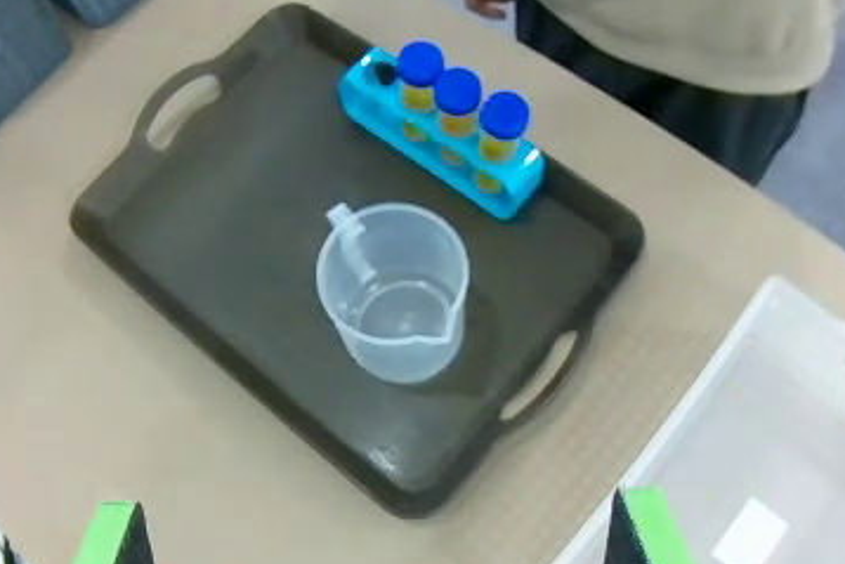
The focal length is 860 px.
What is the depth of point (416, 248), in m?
0.585
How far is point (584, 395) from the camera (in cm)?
60.8
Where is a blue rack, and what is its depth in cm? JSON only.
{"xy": [369, 88], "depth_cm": 66.2}
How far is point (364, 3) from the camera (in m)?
0.772
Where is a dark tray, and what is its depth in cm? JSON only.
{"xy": [211, 220], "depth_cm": 69.6}
